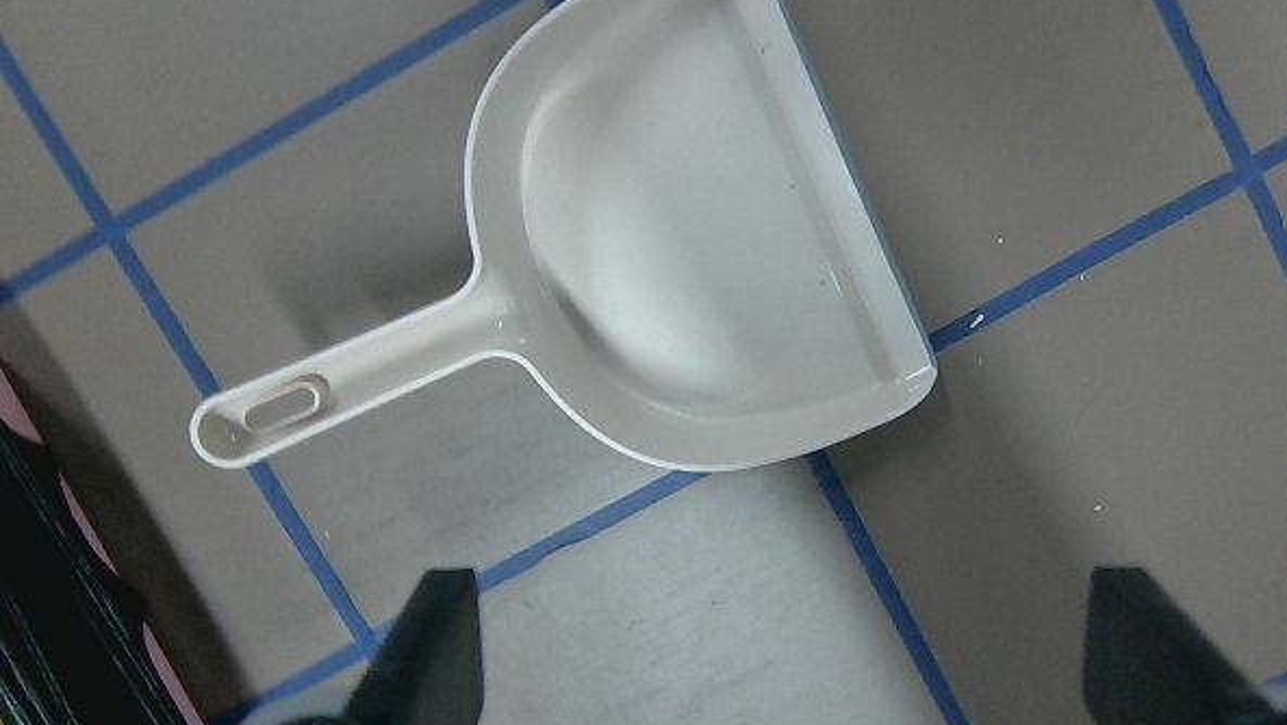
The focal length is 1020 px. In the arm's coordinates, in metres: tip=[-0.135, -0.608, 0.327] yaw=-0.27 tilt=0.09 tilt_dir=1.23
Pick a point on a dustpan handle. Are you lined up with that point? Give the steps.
Dustpan handle: at (239, 426)
Where the gripper would land: (748, 333)
Gap right in the picture ~ -0.202 m
Gap up in the picture ~ -0.024 m
Picture right, in the arm's axes = (cos(yaw), sin(yaw)) = (cos(-0.27), sin(-0.27)) = (0.964, -0.267)
Picture up, in the arm's axes = (-sin(yaw), cos(yaw)) = (0.267, 0.964)
Move = gap right * picture right + gap up * picture up = -0.202 * (0.964, -0.267) + (-0.024) * (0.267, 0.964) = (-0.201, 0.031) m
New position = tip + move = (-0.135, -0.608) + (-0.201, 0.031) = (-0.336, -0.577) m
Distance to move = sqrt((-0.201)**2 + 0.031**2) = 0.203 m
Lined up (within 0.02 m)? 0.203 >= 0.02, so no
